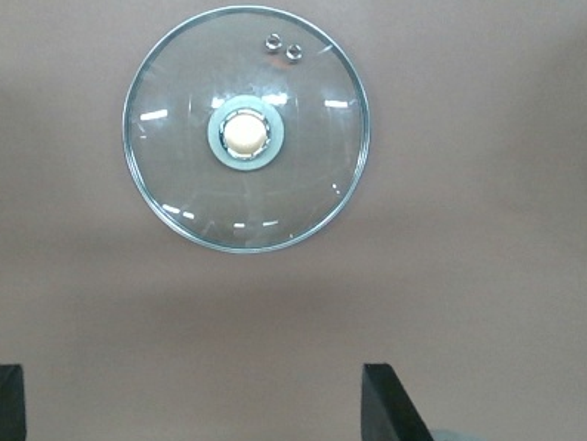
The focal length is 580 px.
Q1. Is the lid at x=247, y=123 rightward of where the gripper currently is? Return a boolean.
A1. True

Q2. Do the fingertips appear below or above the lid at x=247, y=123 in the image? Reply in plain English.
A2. The fingertips appear below the lid at x=247, y=123 in the image.

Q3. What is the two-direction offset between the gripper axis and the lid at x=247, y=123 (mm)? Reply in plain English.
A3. To line the gripper up with the lid at x=247, y=123 in its own frame, it should move 25 mm to the right and 64 mm up.

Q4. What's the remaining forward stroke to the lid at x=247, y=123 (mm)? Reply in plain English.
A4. Counting only the direction the gripper points, the lid at x=247, y=123 is ahead of the jaw tips by 356 mm.

